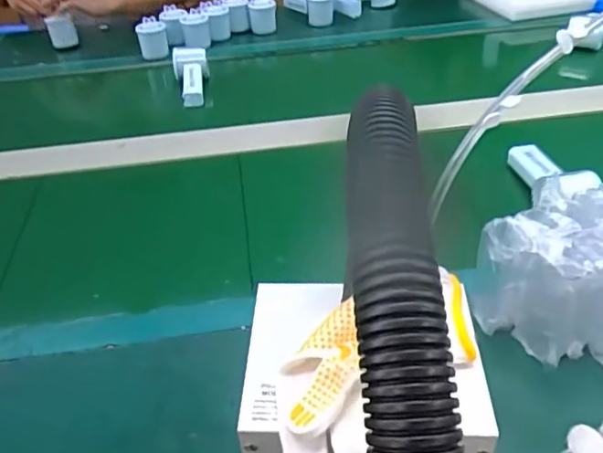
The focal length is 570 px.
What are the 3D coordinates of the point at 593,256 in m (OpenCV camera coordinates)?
(0.236, 0.024, 0.462)

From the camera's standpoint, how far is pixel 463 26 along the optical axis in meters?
1.320

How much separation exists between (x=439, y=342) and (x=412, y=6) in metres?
1.366

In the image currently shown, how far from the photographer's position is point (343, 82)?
5.047 ft

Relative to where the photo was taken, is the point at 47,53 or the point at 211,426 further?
the point at 47,53

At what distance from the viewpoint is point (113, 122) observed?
1.564 metres

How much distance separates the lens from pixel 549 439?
1.448ft

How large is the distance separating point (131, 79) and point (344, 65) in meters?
0.566

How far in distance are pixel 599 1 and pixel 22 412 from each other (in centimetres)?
135.9

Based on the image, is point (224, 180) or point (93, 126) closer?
point (224, 180)

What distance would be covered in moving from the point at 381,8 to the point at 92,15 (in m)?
0.696

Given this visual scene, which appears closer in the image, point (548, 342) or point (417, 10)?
point (548, 342)

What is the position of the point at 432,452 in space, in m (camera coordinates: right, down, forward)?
(0.037, 0.063, 0.159)

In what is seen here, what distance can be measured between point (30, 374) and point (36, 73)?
972mm

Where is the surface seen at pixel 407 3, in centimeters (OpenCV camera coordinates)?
(25.8, -54.2, 138.4)

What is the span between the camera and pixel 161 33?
3.797 ft

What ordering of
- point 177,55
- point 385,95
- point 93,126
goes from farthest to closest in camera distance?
1. point 93,126
2. point 177,55
3. point 385,95

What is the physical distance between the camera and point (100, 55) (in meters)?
1.432

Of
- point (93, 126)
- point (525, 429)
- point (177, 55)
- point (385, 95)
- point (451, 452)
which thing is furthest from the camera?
point (93, 126)

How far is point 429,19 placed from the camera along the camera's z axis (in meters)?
1.399

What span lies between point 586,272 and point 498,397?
12.5 centimetres

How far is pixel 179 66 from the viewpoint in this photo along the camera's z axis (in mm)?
1043

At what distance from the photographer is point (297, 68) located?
1421 mm
